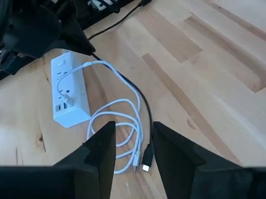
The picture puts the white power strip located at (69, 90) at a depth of 293 mm.
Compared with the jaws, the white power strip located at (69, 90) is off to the left.
